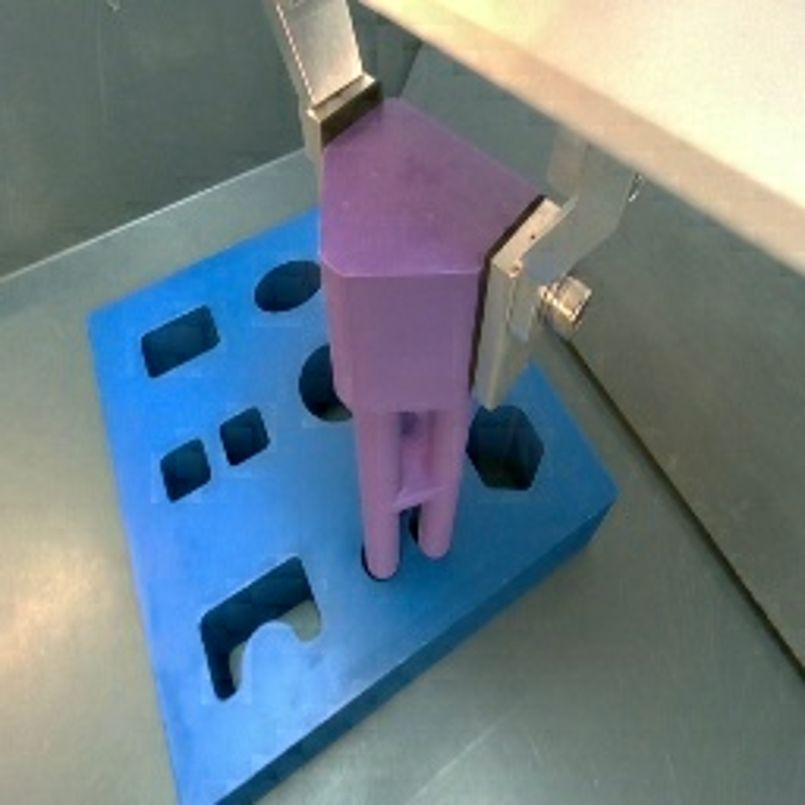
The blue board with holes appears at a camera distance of 21.9 cm.
